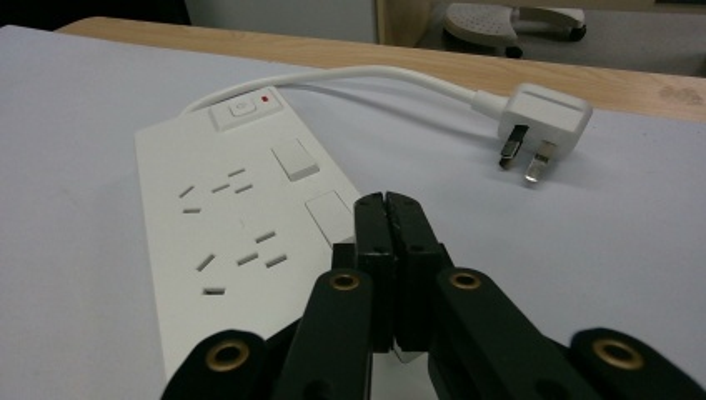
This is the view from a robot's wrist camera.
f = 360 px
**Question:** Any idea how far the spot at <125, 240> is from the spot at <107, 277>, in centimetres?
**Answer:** ~2.1 centimetres

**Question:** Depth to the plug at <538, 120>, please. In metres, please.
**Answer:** I'd say 0.163 metres.

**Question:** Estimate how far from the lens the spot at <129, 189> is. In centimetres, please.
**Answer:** It's about 20.6 centimetres away.

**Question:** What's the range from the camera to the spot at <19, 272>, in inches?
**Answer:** The depth is 6.7 inches.

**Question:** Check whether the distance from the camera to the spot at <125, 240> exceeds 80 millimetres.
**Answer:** yes

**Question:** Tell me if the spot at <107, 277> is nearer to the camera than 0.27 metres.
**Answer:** yes

